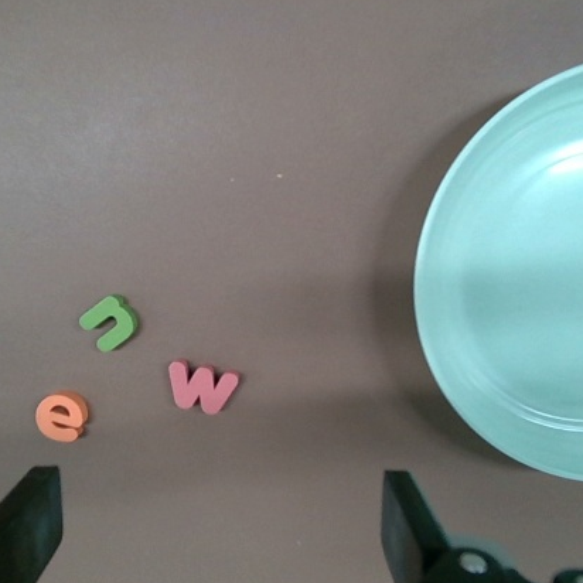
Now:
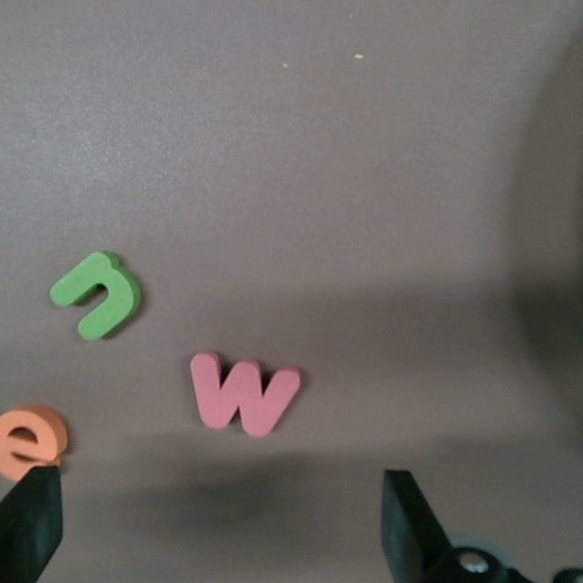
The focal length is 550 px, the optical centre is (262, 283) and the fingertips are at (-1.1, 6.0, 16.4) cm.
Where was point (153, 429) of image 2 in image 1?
[144, 408]
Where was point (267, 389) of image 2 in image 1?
[217, 385]
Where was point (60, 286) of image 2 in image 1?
[85, 317]
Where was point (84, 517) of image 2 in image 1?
[98, 464]
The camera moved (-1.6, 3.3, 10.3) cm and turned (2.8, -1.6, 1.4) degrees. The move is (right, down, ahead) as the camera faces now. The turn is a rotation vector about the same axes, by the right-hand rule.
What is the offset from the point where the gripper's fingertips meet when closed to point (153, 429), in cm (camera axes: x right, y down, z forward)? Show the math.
Match in image 1: (144, 408)
Lens distortion: small, but there's too little parallax to triangulate reliably
Depth ≈ 19.0 cm
Right of the camera = (x - centre x) × depth / focal length = (153 - 262) × 19.0 / 550 = -3.8 cm
Down from the camera = (y - centre y) × depth / focal length = (429 - 283) × 19.0 / 550 = 5.0 cm
Offset = (right, down, depth) - fingertips = (-3.8, 5.0, 19.0) - (-1.1, 6.0, 16.4) = (-2.7, -1.0, 2.6) cm
If I closed now, would that point be between the fingertips? no
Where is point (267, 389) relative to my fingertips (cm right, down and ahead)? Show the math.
Match in image 1: (217, 385)
Lens distortion: small
Corrected for the turn = (217, 385) rotated by (-2.8, 1.6, -1.4) degrees = (235, 414)
Parallax in x = 235 - 267 = -32 px
Pixels from centre = 235 - 262 = -27 px
Depth = (focal length × move right - pixels from centre × move ahead) / parallax = (550 × (-1.6) - (-27) × 10.3) / (-32) = (-880 - (-278.1)) / (-32) = -601.9 / (-32) = 18.8 cm
Right of the camera = (x - centre x) × depth / focal length = (267 - 262) × 18.8 / 550 = 0.2 cm
Down from the camera = (y - centre y) × depth / focal length = (389 - 283) × 18.8 / 550 = 3.6 cm
Offset = (right, down, depth) - fingertips = (0.2, 3.6, 18.8) - (-1.1, 6.0, 16.4) = (1.3, -2.4, 2.4) cm
If I closed now, would that point be between the fingertips? no
